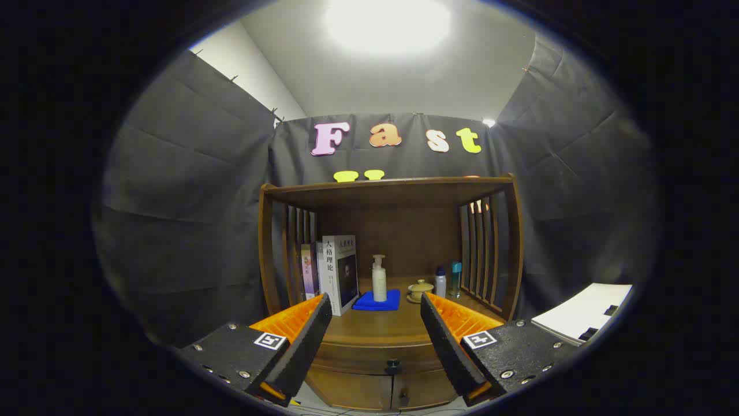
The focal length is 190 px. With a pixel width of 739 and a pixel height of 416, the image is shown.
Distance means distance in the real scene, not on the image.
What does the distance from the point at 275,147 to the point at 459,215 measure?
1.23 meters

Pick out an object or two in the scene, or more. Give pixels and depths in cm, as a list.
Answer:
- drawer (375, 354): 28.4 cm
- wooden cabinet (267, 253): 33.3 cm

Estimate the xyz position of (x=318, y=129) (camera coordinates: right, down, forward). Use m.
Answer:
(-0.405, -0.730, 1.213)

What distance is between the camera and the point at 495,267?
375 mm

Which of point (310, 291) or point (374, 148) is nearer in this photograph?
point (310, 291)

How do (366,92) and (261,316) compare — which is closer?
(261,316)

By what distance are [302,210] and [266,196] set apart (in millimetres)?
195

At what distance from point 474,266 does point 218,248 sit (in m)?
1.08

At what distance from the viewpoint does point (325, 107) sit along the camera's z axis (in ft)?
7.47

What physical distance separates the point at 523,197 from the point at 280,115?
2003 mm

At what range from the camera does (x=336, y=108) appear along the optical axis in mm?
2311

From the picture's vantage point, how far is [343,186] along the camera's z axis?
0.34 meters

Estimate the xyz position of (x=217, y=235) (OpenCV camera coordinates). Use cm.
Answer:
(-76.0, 11.0, 67.6)

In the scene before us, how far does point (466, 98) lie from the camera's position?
1820 millimetres

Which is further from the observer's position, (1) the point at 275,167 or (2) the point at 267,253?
(1) the point at 275,167

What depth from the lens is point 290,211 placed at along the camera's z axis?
0.48m

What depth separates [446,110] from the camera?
2.10 m

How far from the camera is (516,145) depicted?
934 mm
